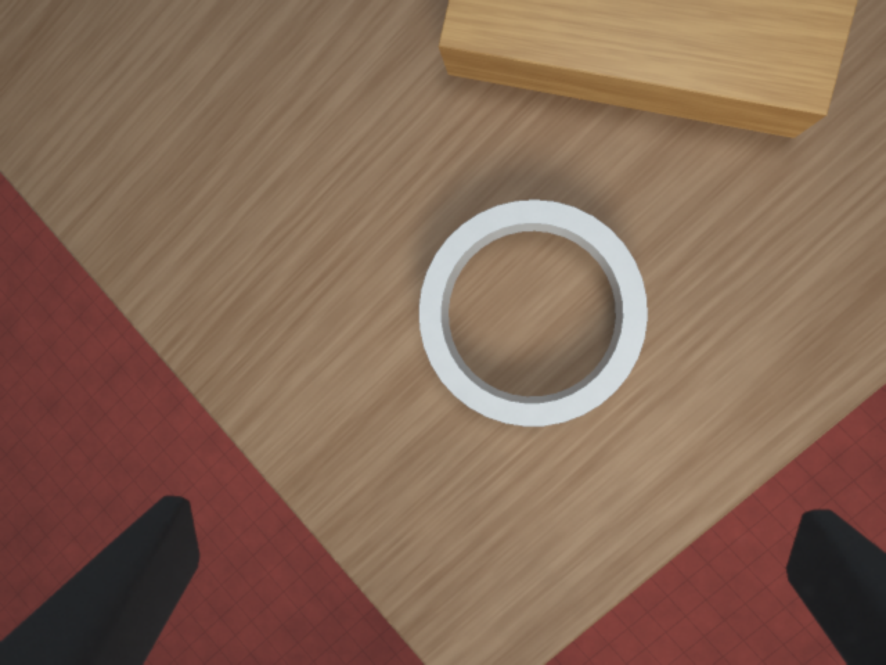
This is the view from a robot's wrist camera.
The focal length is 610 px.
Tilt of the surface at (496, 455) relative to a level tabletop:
0°
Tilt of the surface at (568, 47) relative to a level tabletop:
0°
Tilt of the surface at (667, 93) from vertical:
1°
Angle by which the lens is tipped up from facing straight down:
9°
